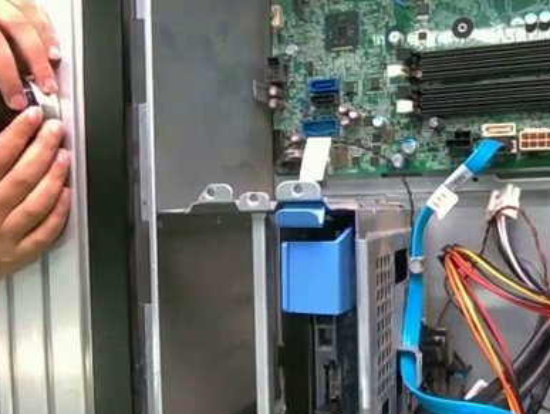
> how far is it the frame rail @ (49, 346) to point (245, 91)
A) 28.1 centimeters B) 118.9 centimeters C) 57.8 centimeters D) 244.6 centimeters
A) 28.1 centimeters
> Work out whether point (410, 199) or the frame rail @ (49, 346) is the more distant one.
A) point (410, 199) B) the frame rail @ (49, 346)
B) the frame rail @ (49, 346)
> What's the distance from my viewpoint to point (33, 125)?
A) 81.5 centimeters B) 23.3 centimeters C) 43.6 centimeters D) 12.5 centimeters
C) 43.6 centimeters
> Point (350, 103) to point (29, 175), how far?
A) 25.0 centimeters B) 13.7 centimeters C) 7.5 centimeters
A) 25.0 centimeters
